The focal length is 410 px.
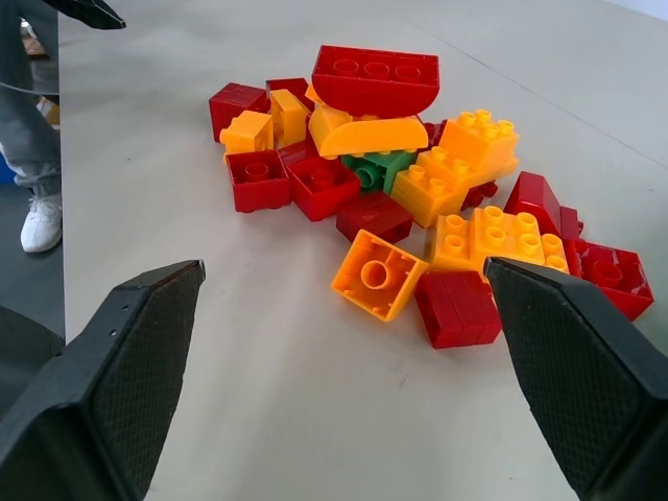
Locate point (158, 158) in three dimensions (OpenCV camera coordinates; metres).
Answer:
(-0.112, -0.061, 0.271)

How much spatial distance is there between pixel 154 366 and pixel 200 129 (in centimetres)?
25.7

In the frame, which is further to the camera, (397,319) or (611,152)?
(611,152)

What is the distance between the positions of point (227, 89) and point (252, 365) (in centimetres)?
19.0

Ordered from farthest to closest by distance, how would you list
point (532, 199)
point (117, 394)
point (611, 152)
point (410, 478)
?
point (611, 152)
point (532, 199)
point (410, 478)
point (117, 394)

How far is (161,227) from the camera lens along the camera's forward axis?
22.7cm

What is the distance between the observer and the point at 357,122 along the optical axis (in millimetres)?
213

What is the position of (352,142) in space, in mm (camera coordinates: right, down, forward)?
(13, -57, 220)

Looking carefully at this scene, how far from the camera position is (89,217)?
230mm

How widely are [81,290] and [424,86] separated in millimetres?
193

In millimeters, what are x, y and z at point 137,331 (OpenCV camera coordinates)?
(-31, 13, 67)

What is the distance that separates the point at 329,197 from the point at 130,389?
174 mm

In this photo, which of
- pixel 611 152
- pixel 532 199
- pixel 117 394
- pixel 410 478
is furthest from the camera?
pixel 611 152

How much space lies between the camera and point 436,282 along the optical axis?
7.43 inches

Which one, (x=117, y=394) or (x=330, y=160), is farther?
(x=330, y=160)

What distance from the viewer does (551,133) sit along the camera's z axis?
312 millimetres

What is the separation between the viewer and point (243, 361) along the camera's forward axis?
0.582 feet

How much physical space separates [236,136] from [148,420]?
19.5 centimetres

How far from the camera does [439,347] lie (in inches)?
7.17

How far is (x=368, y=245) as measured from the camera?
0.199m

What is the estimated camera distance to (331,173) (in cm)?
23.5

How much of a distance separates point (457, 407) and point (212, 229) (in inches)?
6.03

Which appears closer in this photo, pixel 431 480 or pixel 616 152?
pixel 431 480
